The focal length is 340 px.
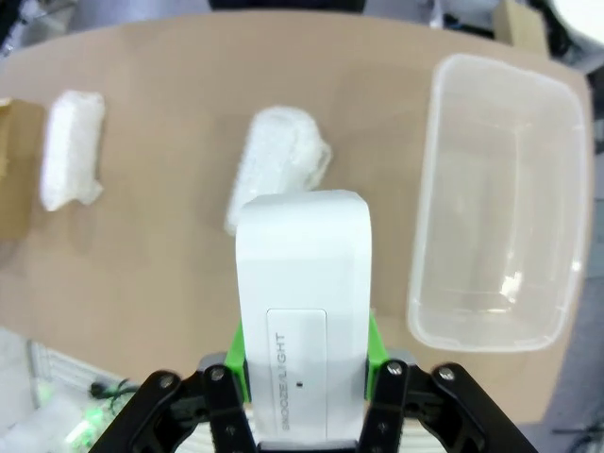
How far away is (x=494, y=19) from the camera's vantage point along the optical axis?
1109mm

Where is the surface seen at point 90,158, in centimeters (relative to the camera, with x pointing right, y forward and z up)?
(-32.0, 44.2, 11.4)

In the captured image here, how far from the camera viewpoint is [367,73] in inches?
16.89

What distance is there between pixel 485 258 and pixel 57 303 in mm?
696

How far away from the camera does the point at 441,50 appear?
416mm

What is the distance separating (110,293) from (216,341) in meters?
0.19

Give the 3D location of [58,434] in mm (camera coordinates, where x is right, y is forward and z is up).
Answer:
(-556, 542, -459)

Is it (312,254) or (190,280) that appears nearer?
(312,254)

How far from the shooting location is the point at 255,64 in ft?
1.45

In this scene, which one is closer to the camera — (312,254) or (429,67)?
(312,254)

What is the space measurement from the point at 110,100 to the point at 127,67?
60 mm

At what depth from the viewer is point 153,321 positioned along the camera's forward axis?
0.47 metres

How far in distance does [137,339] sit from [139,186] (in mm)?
236

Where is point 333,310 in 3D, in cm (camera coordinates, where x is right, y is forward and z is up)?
(1.0, 10.8, -2.5)

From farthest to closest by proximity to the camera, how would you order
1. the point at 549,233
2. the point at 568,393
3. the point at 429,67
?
the point at 568,393
the point at 429,67
the point at 549,233

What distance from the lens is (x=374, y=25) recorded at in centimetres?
42.3

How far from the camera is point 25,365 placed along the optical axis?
681 mm

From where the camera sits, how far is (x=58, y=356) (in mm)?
650

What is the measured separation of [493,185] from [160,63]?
51.9 cm

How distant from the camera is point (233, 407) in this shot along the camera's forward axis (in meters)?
0.09

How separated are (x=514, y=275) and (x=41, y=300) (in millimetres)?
791

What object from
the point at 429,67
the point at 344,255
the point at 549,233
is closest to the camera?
the point at 344,255

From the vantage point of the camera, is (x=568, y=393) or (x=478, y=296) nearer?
(x=478, y=296)
